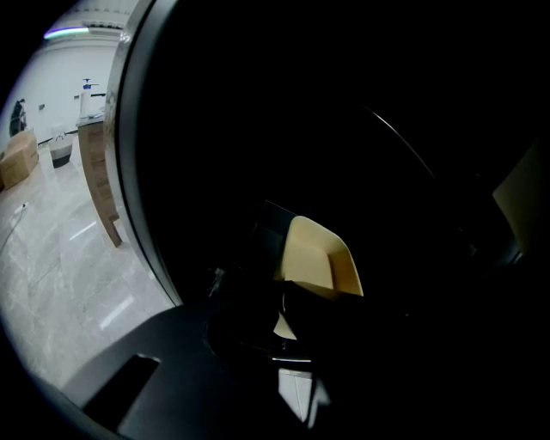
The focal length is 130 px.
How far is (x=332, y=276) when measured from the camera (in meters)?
0.180

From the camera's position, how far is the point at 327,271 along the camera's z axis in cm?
18.5

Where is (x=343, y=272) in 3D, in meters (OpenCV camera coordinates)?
(0.098, 0.078, 0.171)

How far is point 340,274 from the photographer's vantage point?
0.173 meters

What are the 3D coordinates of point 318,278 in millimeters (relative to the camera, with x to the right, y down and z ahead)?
(58, 82, 166)

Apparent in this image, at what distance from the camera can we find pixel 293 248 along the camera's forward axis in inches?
7.24

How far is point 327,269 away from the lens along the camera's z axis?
187 millimetres

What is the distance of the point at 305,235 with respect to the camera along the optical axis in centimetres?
20.3

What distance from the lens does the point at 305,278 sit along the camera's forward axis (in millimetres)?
158

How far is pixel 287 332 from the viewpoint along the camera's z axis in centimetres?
10.9

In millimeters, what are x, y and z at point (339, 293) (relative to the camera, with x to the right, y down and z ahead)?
(39, 46, 70)

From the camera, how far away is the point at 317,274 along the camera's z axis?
17.2 cm
